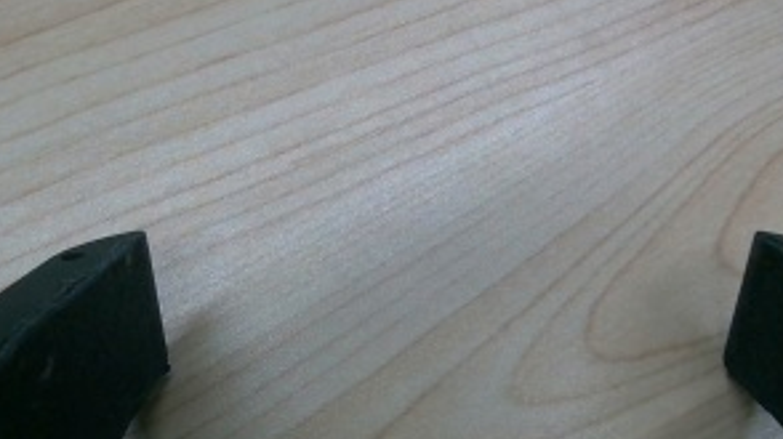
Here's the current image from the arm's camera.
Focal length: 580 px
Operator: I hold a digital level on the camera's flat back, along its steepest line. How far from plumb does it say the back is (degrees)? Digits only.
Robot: 62
